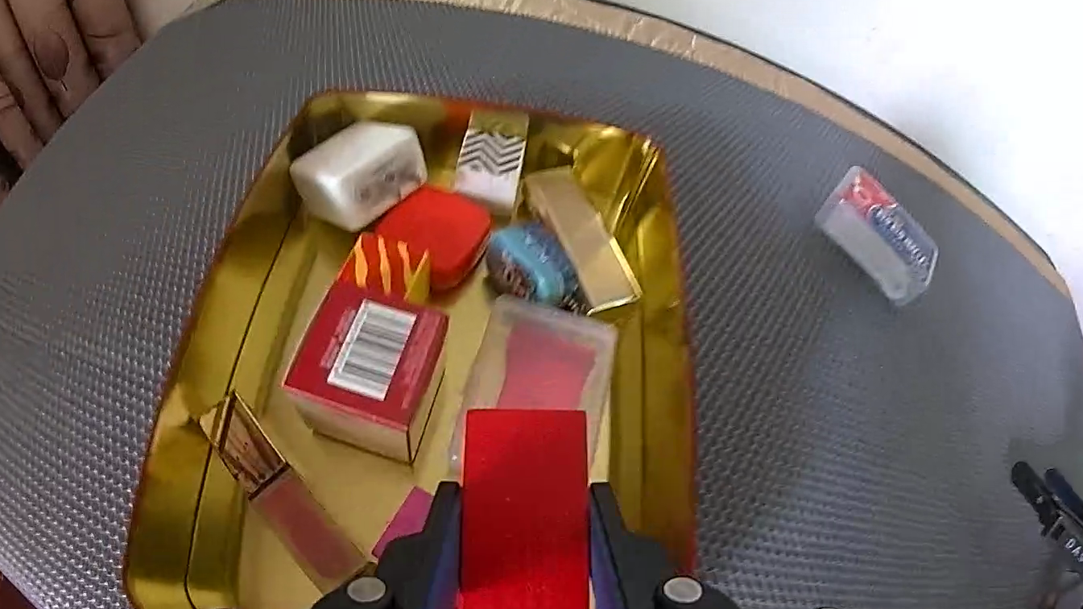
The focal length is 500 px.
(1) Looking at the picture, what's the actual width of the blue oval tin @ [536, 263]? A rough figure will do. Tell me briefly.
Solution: The width of the blue oval tin @ [536, 263] is 4 centimeters.
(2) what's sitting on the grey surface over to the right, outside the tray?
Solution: a small clear, red and blue pack
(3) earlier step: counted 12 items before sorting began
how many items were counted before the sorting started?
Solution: 12 items
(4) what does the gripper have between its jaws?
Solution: there's a plain red rectangular item between the black jaws.
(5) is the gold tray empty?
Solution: no, it has things in it
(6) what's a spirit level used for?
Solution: it's used to check whether a surface is level or upright.
